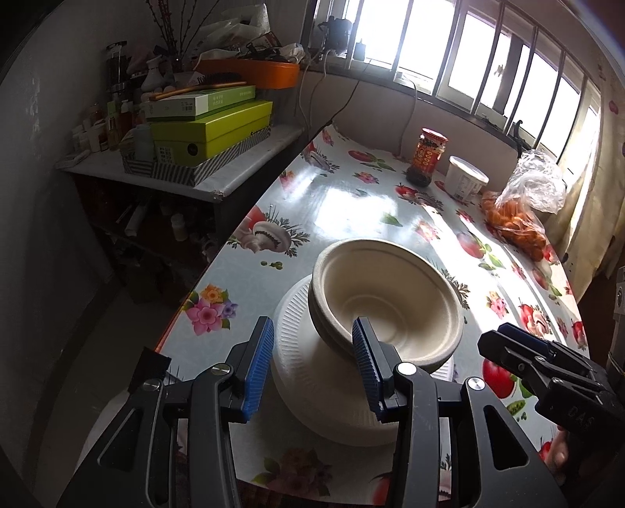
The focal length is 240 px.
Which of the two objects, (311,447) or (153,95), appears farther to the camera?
(153,95)

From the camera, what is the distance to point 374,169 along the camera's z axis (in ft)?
1.72

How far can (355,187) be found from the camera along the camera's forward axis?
0.44m

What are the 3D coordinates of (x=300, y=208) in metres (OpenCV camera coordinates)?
(-0.015, -0.082, 0.360)

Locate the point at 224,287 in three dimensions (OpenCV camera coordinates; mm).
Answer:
(-92, 27, 243)

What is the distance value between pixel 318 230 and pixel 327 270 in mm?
150

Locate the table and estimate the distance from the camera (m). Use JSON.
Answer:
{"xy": [352, 203], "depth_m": 0.393}

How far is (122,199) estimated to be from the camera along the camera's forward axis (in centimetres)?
66.1

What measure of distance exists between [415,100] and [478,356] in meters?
0.70

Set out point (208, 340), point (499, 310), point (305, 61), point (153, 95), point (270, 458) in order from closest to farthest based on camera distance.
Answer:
1. point (270, 458)
2. point (208, 340)
3. point (499, 310)
4. point (153, 95)
5. point (305, 61)

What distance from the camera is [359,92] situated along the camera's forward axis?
22.92 inches

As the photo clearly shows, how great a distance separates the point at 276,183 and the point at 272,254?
0.14 meters

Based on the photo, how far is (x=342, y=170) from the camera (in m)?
0.48

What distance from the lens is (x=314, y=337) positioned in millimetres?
203

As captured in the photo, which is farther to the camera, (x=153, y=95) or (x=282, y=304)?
(x=153, y=95)

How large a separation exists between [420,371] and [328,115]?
2.498 ft

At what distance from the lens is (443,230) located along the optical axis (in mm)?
395

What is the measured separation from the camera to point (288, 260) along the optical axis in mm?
285
